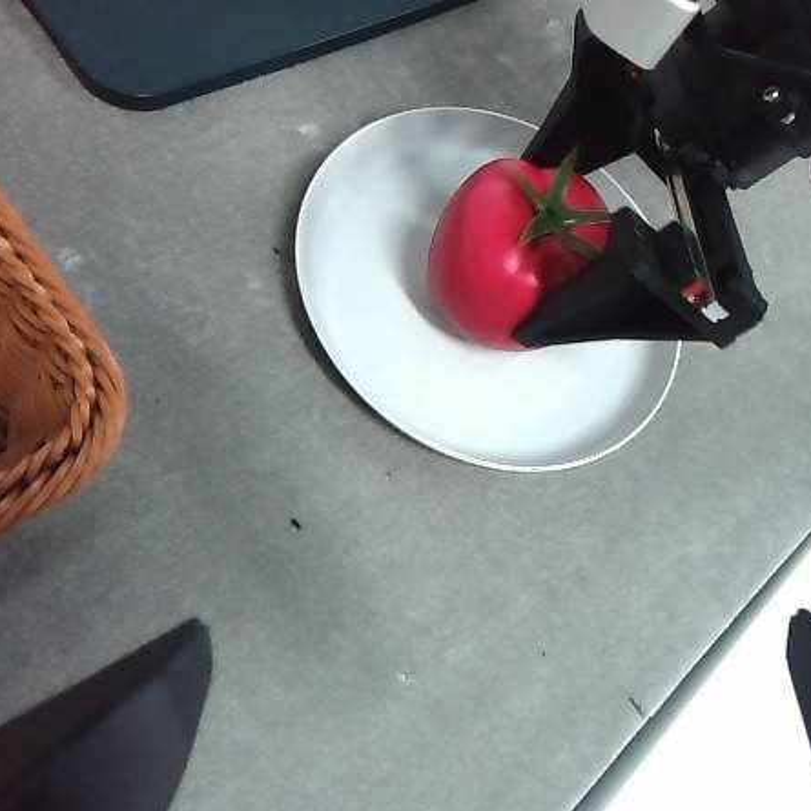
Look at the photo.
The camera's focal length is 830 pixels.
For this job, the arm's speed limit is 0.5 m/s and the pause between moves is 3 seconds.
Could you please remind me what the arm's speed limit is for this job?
0.5 m/s
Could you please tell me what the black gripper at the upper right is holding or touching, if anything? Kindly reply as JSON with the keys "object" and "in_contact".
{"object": "red tomato", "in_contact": true}
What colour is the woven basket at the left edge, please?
The basket is orange-brown.
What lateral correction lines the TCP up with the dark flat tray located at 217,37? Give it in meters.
0.132 meters left.
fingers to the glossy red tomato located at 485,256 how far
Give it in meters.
0.235 meters in a straight line.
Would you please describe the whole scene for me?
A black robot gripper reaches in from the upper right, with its jaws around a red tomato that has a green stem, over a round white plate. The plate rests on a grey surface, with part of a brown woven basket at the left and a dark, flat, board-like object at the top. The tips of two dark jaws, probably those of the gripper carrying the camera, show at the lower left and right edges.
